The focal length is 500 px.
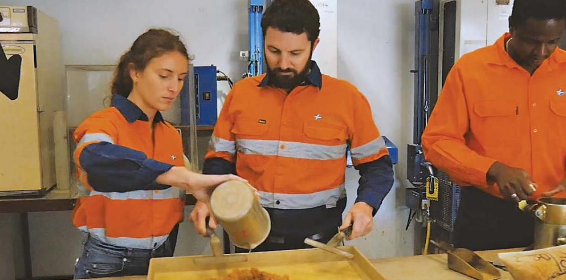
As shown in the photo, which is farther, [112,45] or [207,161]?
[112,45]

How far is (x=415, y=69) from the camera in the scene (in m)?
3.26

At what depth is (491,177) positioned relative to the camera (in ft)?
5.15

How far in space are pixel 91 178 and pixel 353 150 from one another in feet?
2.74

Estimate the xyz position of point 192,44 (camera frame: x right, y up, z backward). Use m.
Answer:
(-0.57, 0.60, -3.12)

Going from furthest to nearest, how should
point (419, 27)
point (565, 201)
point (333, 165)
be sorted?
point (419, 27) > point (333, 165) > point (565, 201)

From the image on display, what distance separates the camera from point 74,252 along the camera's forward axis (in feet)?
10.5

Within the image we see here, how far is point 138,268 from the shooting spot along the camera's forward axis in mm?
1515

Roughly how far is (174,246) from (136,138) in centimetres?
42

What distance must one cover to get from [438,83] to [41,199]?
2.38m

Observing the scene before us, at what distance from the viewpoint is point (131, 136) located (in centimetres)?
151

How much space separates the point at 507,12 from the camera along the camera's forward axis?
10.00ft

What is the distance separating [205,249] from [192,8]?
156 cm

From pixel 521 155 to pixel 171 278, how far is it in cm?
119

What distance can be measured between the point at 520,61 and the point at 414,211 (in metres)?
1.87

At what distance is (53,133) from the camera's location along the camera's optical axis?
2703 mm

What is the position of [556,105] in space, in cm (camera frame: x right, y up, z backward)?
(92, 12, -168)

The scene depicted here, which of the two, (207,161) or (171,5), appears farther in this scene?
(171,5)

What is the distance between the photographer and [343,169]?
1685mm

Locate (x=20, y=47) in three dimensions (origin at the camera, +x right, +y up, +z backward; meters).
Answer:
(-1.31, 0.46, -2.47)

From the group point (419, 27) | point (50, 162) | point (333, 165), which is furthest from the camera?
point (419, 27)

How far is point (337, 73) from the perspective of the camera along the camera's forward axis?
130 inches

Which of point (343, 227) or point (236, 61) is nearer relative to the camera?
point (343, 227)
